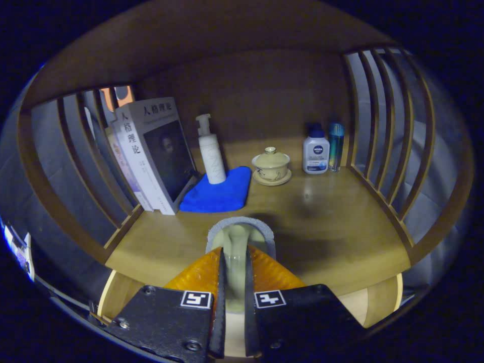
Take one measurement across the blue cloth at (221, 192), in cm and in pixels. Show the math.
Real size ≈ 14.6 cm
Endpoints: (182, 201), (248, 186)
Size in the image = √((248 - 182)² + (201 - 186)²) = 68 px
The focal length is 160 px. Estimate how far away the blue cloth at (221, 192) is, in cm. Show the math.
Depth = focal length · real size / size in the image = 160 · 14.6 / 68 = 34.4 cm
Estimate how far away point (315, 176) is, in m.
0.362
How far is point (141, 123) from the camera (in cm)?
22.8
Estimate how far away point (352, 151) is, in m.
0.323
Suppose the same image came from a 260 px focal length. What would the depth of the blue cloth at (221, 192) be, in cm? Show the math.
Depth = focal length · real size / size in the image = 260 · 14.6 / 68 = 55.8 cm
